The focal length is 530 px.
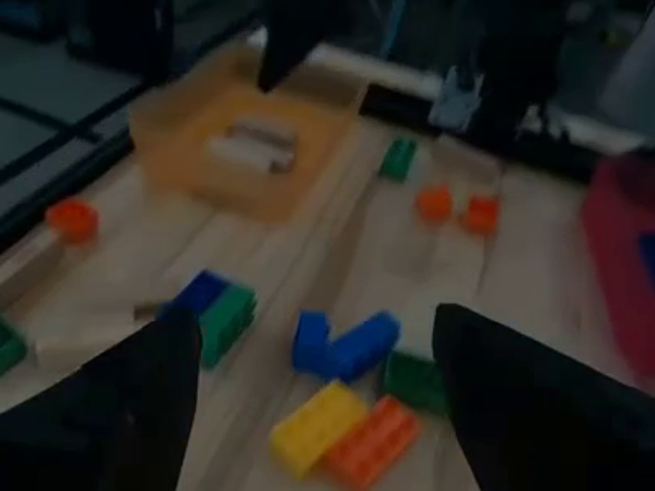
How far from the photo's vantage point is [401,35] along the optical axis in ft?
9.836

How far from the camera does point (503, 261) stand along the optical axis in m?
0.542

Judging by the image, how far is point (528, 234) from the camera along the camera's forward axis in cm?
58.1

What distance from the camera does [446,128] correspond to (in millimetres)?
692

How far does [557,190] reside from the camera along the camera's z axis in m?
0.660

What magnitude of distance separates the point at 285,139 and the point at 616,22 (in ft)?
12.640

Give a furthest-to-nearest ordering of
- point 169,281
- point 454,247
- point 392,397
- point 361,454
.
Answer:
point 454,247, point 169,281, point 392,397, point 361,454

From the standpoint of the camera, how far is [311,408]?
1.170 feet

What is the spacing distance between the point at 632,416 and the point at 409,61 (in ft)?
9.938

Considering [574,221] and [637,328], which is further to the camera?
[574,221]

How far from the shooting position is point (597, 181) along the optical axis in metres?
0.595

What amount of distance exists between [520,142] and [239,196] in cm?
37.7

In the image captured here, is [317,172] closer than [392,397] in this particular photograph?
No

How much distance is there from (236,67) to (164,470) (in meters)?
0.681

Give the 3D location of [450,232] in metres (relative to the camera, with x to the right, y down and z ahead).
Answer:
(0.125, -0.014, 0.560)

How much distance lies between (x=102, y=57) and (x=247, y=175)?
2.307 m

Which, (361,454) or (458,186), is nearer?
(361,454)

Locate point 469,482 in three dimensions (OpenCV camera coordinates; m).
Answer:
(0.094, 0.158, 0.363)

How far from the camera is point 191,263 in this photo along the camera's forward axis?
46.2 centimetres

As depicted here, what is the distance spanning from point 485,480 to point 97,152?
20.94 inches

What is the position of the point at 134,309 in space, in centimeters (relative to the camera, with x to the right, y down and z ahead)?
(-14.9, 4.9, 39.7)

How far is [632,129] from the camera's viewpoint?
2.757 meters

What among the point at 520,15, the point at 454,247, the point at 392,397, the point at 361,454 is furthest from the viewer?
the point at 520,15
